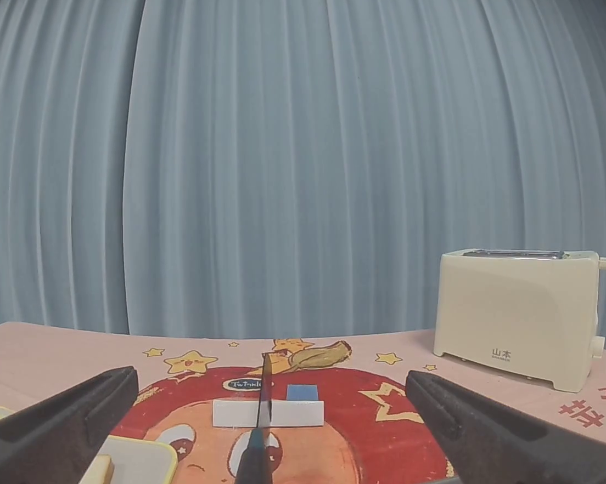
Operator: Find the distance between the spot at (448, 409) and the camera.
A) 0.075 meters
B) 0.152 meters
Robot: A) 0.075 meters
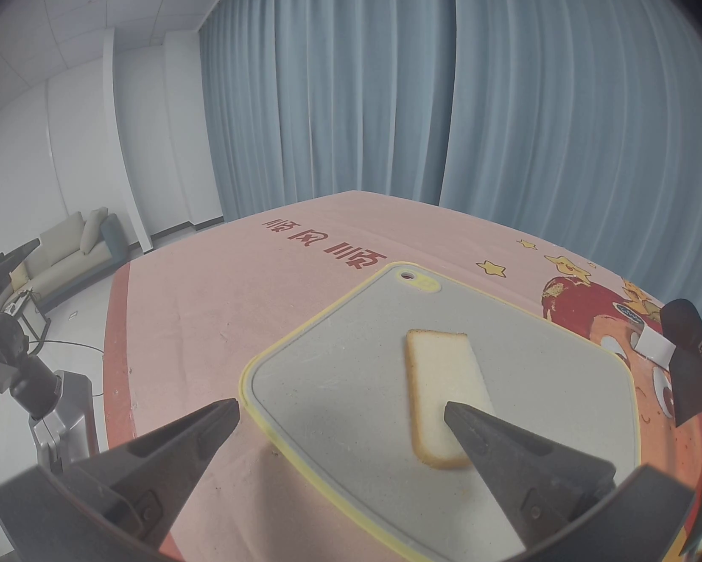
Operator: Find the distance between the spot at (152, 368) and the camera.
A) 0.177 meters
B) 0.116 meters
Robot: B) 0.116 meters
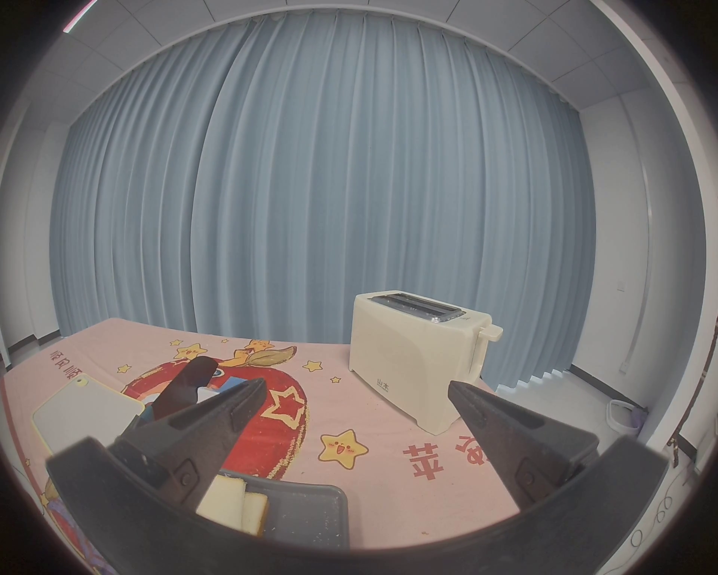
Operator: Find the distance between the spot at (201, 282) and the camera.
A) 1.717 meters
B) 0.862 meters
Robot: B) 0.862 meters
